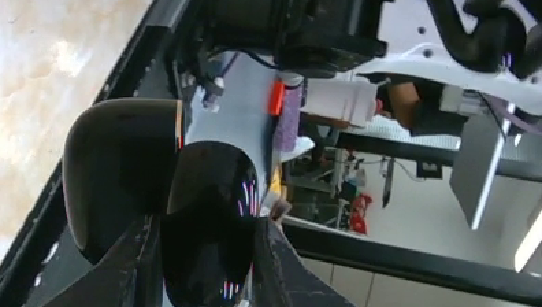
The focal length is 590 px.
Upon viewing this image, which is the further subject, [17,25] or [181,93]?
[181,93]

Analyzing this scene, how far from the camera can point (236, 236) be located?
134 millimetres

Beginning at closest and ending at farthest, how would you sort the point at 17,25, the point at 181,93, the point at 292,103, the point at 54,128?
1. the point at 17,25
2. the point at 54,128
3. the point at 181,93
4. the point at 292,103

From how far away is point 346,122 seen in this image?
3.947ft

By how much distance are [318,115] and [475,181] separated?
32.5 centimetres

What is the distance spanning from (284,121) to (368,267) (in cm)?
382.6

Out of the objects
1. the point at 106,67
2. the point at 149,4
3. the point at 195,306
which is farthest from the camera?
the point at 149,4

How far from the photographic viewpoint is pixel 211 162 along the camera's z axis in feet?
0.44

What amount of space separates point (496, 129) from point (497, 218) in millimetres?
5197

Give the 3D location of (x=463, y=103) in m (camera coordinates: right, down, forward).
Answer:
(0.343, -0.090, 1.113)

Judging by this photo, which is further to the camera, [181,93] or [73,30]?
[181,93]

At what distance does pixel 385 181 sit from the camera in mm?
5935

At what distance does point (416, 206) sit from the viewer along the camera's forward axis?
5901 mm

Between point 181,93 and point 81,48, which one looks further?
point 181,93

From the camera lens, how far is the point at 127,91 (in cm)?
41.1

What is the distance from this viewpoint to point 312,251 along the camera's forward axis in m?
4.72

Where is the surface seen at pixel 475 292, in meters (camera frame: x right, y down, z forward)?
(1.486, 1.021, 4.522)

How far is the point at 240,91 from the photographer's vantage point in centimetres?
73.4

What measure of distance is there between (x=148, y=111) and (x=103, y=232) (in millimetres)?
32

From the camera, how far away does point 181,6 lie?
472 mm

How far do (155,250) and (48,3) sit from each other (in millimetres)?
209

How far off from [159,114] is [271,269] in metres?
0.06

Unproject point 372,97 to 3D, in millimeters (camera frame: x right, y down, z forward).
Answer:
(192, -107, 1172)
